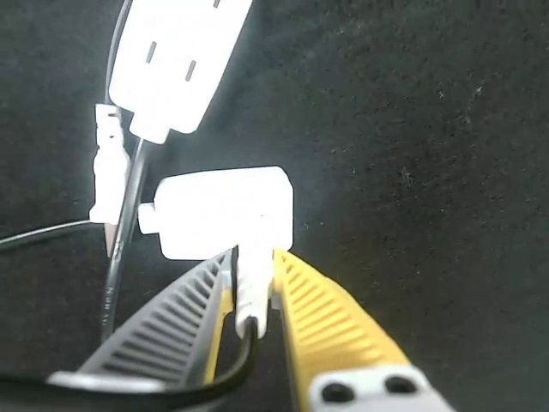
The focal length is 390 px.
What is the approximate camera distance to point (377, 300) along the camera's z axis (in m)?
0.189

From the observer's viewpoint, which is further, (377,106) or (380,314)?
(380,314)

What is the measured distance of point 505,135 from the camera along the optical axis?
0.164 m

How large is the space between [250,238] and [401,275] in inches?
3.51

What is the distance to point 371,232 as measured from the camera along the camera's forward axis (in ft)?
0.570

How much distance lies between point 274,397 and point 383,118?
0.152 meters

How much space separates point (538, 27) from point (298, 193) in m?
0.111

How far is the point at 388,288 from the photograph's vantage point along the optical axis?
0.187 metres

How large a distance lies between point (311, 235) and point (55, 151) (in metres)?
0.106

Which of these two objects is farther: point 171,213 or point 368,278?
point 368,278

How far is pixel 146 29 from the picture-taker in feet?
0.353

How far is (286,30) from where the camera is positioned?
0.447 feet

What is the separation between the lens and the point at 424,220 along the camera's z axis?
0.175 meters

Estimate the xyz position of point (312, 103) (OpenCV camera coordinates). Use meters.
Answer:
(0.018, -0.037, 0.147)

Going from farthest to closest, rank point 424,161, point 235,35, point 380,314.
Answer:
point 380,314 > point 424,161 > point 235,35

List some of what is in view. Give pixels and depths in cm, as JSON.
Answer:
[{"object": "white plug", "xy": [251, 287], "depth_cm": 11.5}, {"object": "white outlet block", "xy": [224, 210], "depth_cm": 13.8}, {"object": "outlet strip", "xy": [175, 51], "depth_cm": 11.2}]

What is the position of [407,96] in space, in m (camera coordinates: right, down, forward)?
(0.055, -0.040, 0.152)

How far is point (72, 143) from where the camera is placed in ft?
0.465
